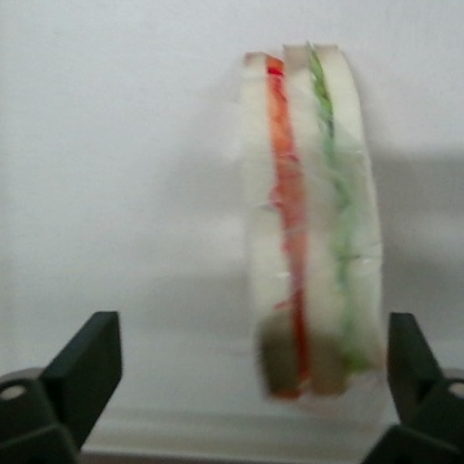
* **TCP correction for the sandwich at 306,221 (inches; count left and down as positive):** (-0.6, -1.4)
